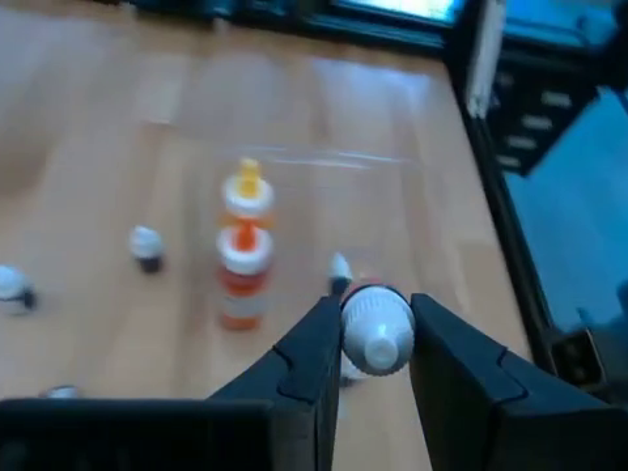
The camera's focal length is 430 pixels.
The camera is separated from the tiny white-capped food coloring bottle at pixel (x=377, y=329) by 0.086 m.
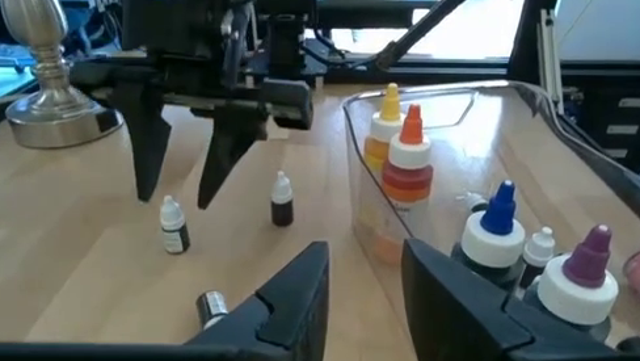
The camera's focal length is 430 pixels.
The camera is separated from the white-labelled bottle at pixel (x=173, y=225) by 0.323 m.
